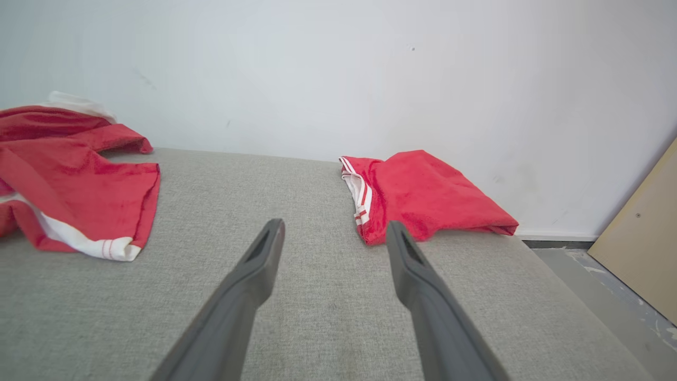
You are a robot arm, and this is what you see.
distance camera the surface at (265,263)
I need it in metres.
0.087
closer to camera: the surface at (536,159) or the surface at (327,65)?
surface at (327,65)
What is the distance between the surface at (265,263) and the surface at (536,159), measured point to point? I need it in metres.
0.863
